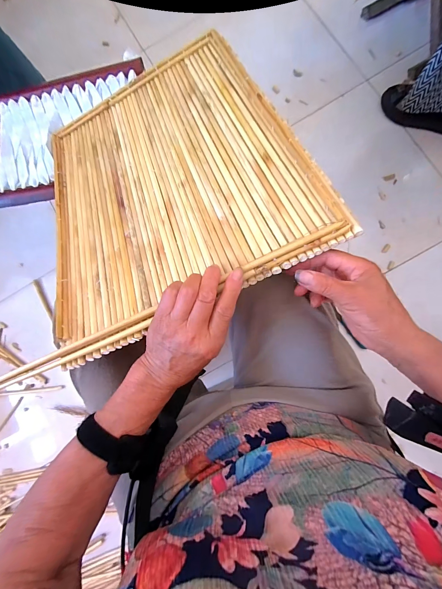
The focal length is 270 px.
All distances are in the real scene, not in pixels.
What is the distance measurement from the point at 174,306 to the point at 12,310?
830 millimetres

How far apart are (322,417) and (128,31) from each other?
1166 millimetres

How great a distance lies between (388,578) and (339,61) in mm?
1037

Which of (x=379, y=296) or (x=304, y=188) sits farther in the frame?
(x=304, y=188)

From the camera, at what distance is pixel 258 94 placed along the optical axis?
0.36 m

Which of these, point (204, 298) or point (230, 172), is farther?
point (230, 172)

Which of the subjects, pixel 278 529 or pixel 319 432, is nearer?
pixel 278 529

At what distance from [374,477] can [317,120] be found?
0.83m

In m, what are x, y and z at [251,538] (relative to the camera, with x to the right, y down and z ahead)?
(0.021, 0.171, 0.190)

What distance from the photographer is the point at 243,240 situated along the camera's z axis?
1.000ft

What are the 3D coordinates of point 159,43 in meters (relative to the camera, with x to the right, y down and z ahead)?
(-0.187, -0.769, 0.831)

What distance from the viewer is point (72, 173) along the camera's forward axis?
1.509 feet

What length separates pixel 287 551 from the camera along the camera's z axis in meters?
0.17

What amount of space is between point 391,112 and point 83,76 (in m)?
0.73

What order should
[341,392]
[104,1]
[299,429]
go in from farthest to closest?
[104,1] → [341,392] → [299,429]

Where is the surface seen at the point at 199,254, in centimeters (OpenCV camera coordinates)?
(-2.5, -4.7, 31.7)

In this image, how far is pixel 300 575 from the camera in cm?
15.9

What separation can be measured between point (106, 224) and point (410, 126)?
804mm

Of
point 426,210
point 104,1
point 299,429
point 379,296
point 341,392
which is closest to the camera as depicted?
point 379,296

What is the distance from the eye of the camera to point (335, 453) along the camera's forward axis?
22.7 cm

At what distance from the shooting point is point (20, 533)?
9.04 inches

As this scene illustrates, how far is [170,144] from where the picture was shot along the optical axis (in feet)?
1.33

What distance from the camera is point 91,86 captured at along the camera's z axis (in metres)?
0.51
